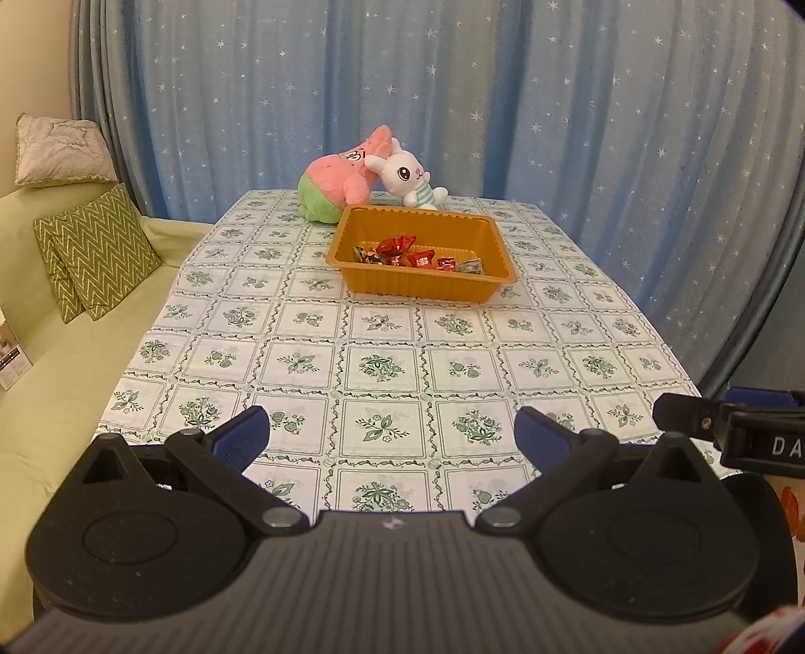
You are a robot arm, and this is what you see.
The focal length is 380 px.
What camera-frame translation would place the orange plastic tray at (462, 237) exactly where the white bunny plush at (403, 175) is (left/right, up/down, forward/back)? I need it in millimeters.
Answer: left by 105 millimeters / up by 139 millimeters / forward by 52 millimeters
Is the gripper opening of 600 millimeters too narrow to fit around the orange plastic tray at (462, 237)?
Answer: no
